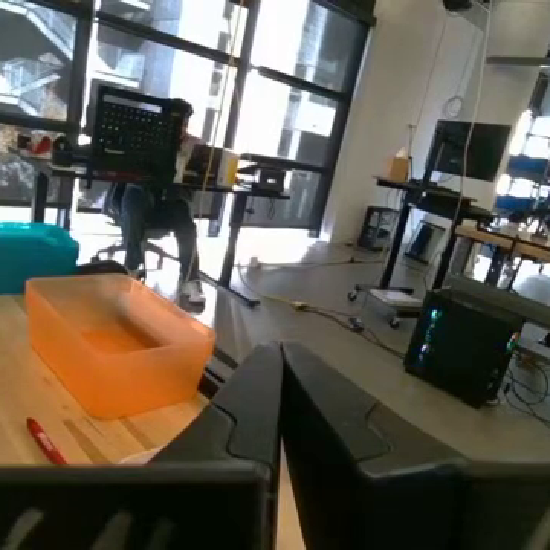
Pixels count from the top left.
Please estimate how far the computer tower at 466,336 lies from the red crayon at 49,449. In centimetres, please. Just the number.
262.2
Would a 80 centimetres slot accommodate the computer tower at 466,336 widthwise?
yes
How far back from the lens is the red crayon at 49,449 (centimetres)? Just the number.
36.9
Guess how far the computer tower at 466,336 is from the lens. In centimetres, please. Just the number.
260.8
